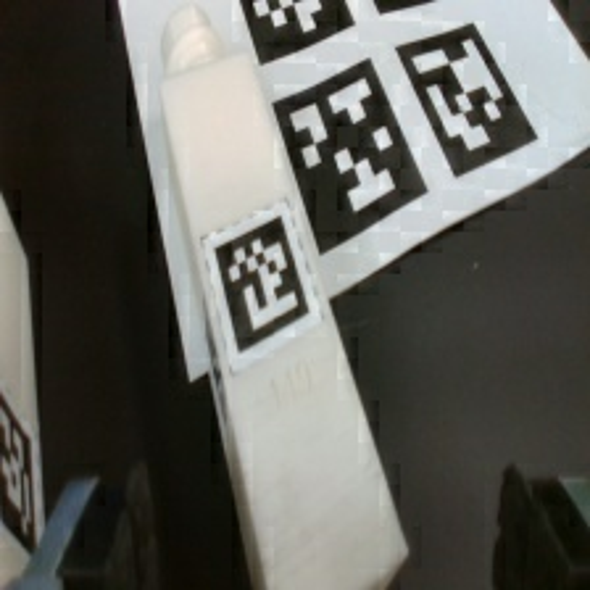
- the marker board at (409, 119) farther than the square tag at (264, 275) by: 68 millimeters
